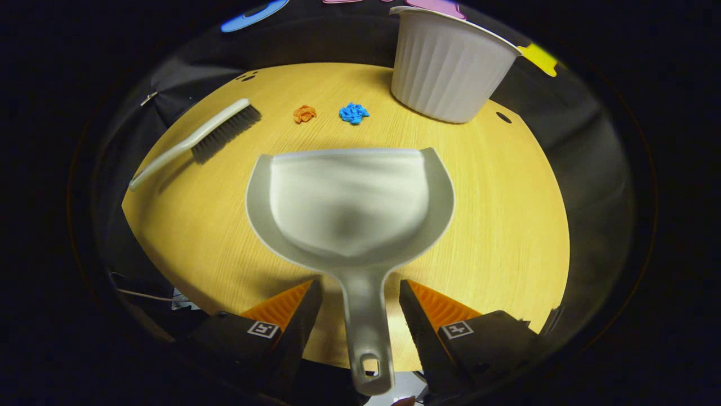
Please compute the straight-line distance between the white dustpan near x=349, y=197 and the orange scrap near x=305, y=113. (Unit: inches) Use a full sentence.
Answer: The white dustpan near x=349, y=197 and the orange scrap near x=305, y=113 are 6.7 inches apart.
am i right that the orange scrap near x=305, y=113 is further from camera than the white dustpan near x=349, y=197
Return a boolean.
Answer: true
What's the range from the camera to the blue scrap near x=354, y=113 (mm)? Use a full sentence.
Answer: Seen from the camera, the blue scrap near x=354, y=113 lies at a depth of 228 millimetres.
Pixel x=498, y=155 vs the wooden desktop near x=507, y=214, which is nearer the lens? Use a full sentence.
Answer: Between pixel x=498, y=155 and the wooden desktop near x=507, y=214, the lens is nearest to the wooden desktop near x=507, y=214.
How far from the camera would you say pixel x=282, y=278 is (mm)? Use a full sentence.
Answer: Pixel x=282, y=278 is at a depth of 147 millimetres.
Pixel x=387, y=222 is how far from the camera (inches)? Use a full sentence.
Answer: Pixel x=387, y=222 has a depth from the camera of 6.9 inches.
